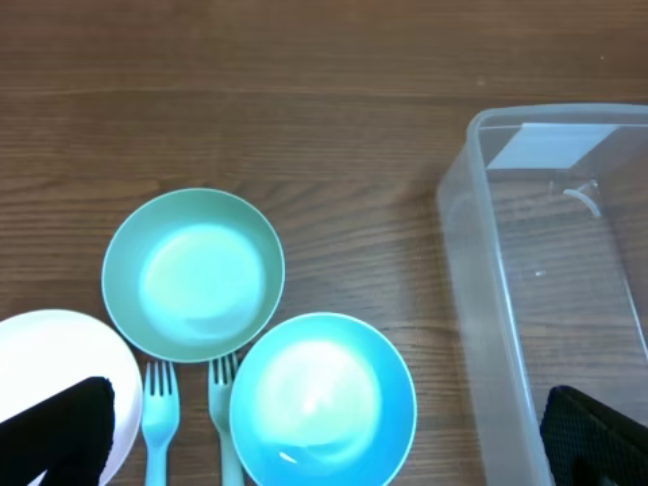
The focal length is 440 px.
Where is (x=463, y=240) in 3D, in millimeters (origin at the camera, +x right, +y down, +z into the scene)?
(105, -1, 327)

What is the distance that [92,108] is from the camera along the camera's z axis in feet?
1.230

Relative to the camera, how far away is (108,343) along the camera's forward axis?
0.940 ft

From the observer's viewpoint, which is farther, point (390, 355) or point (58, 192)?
point (58, 192)

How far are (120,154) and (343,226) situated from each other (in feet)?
0.636

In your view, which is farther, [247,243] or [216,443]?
[247,243]

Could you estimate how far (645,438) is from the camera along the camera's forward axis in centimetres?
6.8

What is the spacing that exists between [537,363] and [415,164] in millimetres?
196

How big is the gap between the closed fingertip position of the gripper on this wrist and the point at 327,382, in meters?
0.240

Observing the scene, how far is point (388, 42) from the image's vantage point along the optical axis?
1.414 ft

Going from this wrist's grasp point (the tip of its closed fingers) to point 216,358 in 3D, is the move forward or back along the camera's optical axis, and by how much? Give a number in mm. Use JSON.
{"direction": "forward", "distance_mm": 198}

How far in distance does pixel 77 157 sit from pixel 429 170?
298mm

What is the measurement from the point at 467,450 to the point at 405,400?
0.078 metres

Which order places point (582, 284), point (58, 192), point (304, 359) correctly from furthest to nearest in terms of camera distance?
point (582, 284) → point (58, 192) → point (304, 359)

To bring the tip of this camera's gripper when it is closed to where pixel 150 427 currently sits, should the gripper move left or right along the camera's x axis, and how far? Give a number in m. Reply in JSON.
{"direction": "left", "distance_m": 0.119}

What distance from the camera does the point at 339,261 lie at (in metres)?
0.357

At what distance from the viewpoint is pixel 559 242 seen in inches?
15.13

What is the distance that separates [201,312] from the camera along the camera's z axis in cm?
33.0

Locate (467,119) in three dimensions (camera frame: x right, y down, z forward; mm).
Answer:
(137, -117, 414)

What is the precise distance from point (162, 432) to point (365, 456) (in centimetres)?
14.0

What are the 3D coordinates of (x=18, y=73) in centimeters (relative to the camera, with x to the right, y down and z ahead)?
(-26.3, -14.6, 37.8)

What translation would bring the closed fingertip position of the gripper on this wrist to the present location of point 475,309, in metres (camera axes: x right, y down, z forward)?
(0.107, 0.013, 0.214)

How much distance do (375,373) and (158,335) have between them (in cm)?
15.8

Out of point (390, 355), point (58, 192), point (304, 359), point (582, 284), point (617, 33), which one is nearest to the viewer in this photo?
point (390, 355)

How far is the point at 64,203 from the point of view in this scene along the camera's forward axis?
0.347 m

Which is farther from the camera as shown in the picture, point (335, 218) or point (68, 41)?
point (68, 41)

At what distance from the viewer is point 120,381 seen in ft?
0.966
